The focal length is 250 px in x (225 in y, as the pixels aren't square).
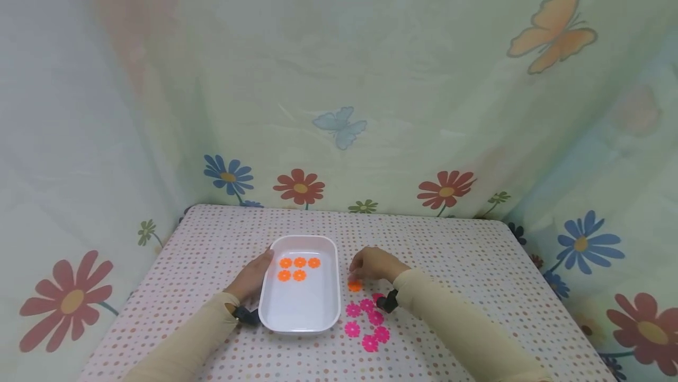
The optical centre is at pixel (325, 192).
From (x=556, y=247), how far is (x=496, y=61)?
0.57 meters

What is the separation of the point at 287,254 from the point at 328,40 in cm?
54.4

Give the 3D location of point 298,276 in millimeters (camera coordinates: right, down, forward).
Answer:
(-68, 234, 628)

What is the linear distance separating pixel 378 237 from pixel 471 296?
10.66 inches

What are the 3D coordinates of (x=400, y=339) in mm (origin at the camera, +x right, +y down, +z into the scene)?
(155, 339, 520)

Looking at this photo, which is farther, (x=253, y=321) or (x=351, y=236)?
(x=351, y=236)

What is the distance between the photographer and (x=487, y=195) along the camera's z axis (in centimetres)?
77.2

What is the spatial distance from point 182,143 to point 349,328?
0.64 meters

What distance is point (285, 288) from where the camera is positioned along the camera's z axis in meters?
0.60

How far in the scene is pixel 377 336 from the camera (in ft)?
1.72

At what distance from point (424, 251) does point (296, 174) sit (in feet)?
1.41

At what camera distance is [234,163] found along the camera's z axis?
684mm

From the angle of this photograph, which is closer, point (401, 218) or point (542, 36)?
point (542, 36)

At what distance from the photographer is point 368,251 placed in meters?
0.57

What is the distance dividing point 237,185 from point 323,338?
497 millimetres

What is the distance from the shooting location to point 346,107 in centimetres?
55.5

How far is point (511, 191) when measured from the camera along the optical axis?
76.1 cm

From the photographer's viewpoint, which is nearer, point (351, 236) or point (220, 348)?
point (220, 348)

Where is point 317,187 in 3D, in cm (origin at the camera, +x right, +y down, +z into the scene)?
(-2.5, -1.4, 73.9)

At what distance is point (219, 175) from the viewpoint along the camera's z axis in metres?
0.72

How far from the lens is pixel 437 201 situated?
76.4 centimetres
